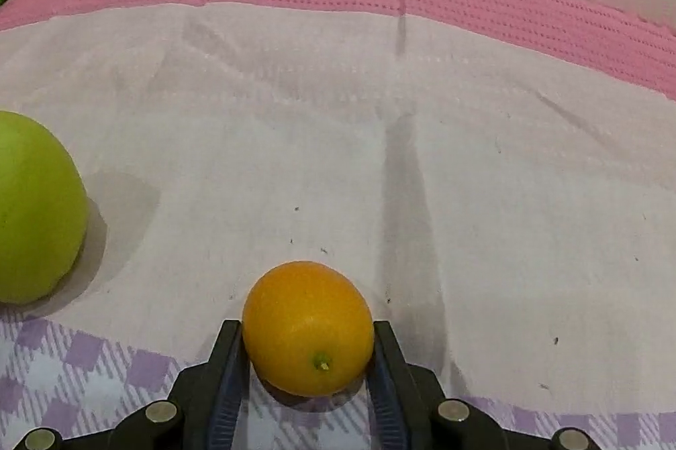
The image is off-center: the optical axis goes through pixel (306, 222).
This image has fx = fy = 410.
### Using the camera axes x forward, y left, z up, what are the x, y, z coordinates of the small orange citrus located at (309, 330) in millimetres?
[97, -1, -25]

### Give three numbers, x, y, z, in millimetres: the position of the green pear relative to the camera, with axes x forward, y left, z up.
[100, 88, 9]

